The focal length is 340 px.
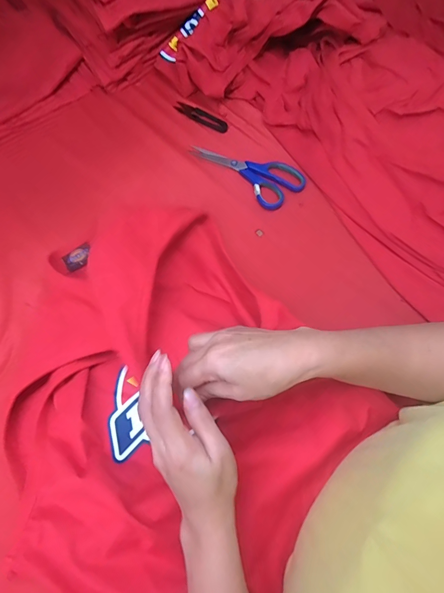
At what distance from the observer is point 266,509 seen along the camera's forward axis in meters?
0.340

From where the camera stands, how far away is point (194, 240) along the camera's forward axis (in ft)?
1.482

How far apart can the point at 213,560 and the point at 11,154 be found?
0.575 metres

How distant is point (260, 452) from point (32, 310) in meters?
0.326

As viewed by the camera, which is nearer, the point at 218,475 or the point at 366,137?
the point at 218,475

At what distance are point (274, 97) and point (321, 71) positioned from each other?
81 mm

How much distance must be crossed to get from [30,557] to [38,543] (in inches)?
0.43

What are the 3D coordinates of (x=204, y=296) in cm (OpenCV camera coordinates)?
(-2.3, 0.0, 43.9)

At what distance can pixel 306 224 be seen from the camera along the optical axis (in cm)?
49.5

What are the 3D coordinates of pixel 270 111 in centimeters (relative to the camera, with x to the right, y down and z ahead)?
(8.0, -30.5, 55.5)

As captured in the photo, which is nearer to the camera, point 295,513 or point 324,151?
point 295,513

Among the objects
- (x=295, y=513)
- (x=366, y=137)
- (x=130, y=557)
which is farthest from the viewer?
(x=366, y=137)

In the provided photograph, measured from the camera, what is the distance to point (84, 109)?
0.542 meters

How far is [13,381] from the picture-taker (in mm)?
395

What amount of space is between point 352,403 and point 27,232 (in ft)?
1.561

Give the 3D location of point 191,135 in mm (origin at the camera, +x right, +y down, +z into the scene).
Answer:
(-49, -259, 541)

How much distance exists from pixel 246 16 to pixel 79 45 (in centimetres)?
25.8

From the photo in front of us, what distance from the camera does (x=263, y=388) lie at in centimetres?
28.6

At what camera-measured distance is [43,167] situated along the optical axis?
1.665 ft

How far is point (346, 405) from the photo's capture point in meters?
0.371

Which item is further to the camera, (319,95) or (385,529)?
(319,95)

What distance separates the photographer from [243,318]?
41.5 centimetres

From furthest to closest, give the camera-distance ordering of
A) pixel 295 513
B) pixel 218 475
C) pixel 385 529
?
pixel 295 513 → pixel 218 475 → pixel 385 529
